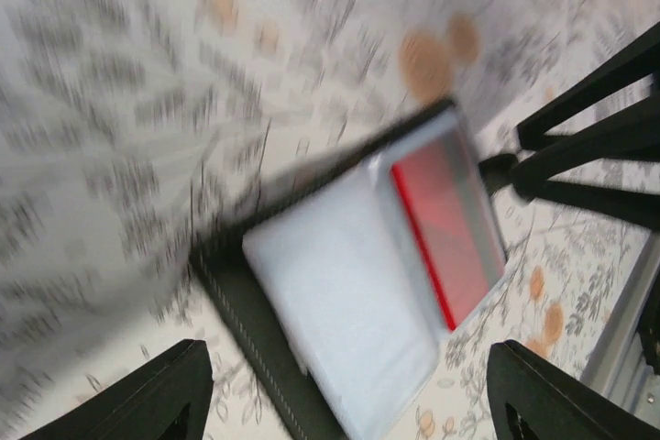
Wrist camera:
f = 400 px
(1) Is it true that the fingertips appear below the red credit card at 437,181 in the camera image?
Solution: yes
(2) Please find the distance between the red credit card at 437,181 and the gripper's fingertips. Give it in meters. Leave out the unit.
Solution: 0.110
